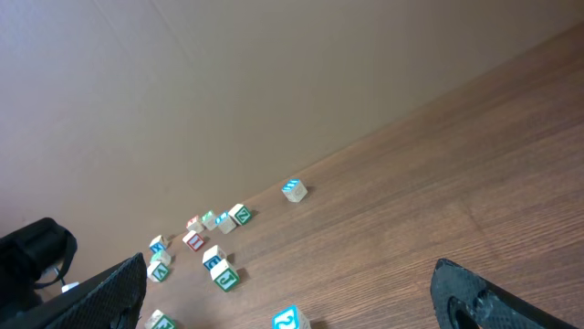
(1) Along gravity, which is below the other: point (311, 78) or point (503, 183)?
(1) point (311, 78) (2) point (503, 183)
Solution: 2
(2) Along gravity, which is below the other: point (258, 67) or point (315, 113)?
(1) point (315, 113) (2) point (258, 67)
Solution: 1
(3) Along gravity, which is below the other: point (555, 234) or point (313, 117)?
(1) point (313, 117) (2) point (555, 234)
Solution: 2
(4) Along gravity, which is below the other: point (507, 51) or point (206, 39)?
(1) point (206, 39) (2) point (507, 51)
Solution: 2
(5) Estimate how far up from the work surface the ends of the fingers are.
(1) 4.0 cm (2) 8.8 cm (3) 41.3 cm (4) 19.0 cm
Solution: 4
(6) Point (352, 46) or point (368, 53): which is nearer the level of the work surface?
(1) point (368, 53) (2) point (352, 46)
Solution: 1
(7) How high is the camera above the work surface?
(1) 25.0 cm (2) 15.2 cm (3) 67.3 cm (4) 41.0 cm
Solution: 1
